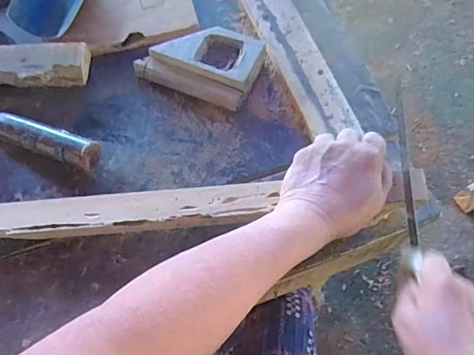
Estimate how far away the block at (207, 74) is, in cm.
47.1
